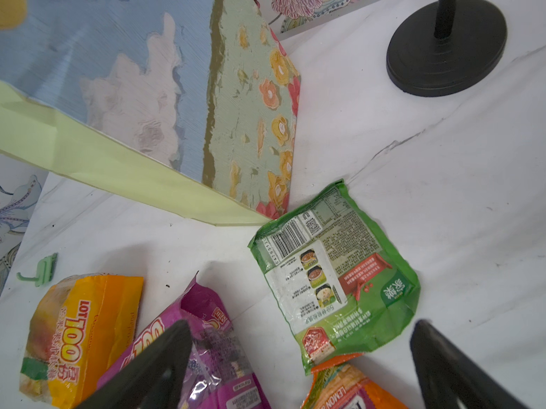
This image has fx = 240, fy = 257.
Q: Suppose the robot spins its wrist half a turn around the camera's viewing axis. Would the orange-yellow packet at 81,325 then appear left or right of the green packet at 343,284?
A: right
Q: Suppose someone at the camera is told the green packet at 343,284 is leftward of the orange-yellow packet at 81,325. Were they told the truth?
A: no
